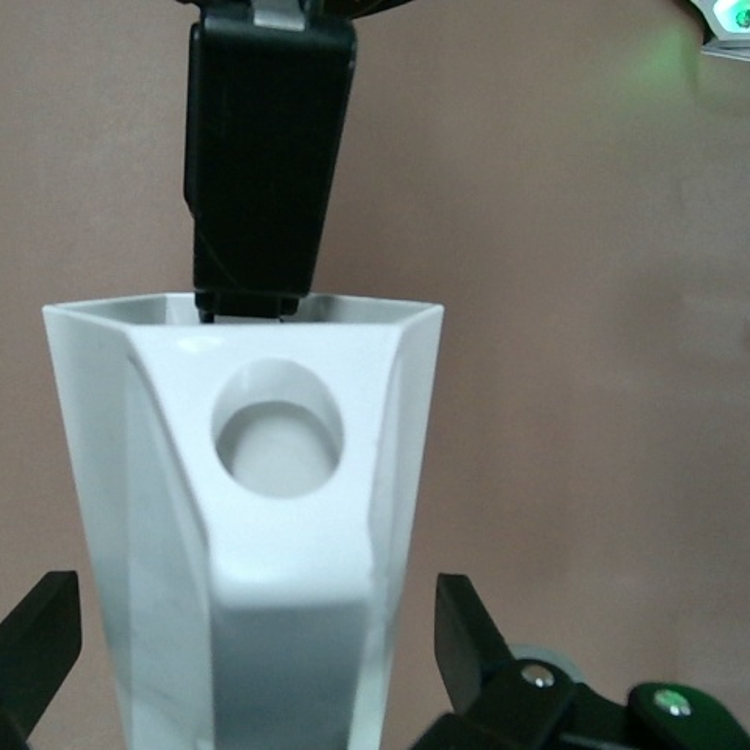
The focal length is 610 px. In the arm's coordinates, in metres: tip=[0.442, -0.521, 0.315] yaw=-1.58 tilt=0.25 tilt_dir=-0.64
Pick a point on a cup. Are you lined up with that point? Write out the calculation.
Cup: pixel (260, 547)
Spot straight below the gripper: (257, 610)
Offset right in the picture ≈ -0.003 m
Offset up in the picture ≈ 0.025 m
Picture right, in the arm's axes = (cos(yaw), sin(yaw)) = (cos(-1.58), sin(-1.58)) = (-0.009, -1.000)
Picture up, in the arm's axes = (-sin(yaw), cos(yaw)) = (1.000, -0.009)
Move = offset right · picture right + offset up · picture up = -0.003 · (-0.009, -1.000) + 0.025 · (1.000, -0.009) = (0.025, 0.003) m
Goal = tip + move = (0.442, -0.521) + (0.025, 0.003) = (0.467, -0.518) m
Distance to move = √(0.025² + 0.003²) = 0.025 m
Lined up (within 0.02 m)? 0.025 ≥ 0.02, so no
